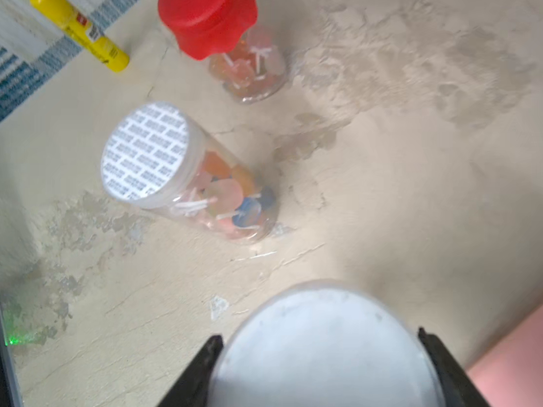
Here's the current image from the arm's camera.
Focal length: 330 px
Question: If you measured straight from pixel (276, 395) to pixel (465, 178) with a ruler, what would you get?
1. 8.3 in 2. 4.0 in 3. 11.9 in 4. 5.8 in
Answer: 1. 8.3 in

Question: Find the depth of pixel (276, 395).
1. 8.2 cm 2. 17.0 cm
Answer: 1. 8.2 cm

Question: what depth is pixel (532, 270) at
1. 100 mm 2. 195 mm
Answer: 2. 195 mm

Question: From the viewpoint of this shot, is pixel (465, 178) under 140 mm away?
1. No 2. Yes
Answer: 1. No

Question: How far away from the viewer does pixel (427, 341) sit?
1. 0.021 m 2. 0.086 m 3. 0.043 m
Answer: 2. 0.086 m

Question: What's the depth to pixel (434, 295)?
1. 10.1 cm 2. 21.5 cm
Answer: 2. 21.5 cm

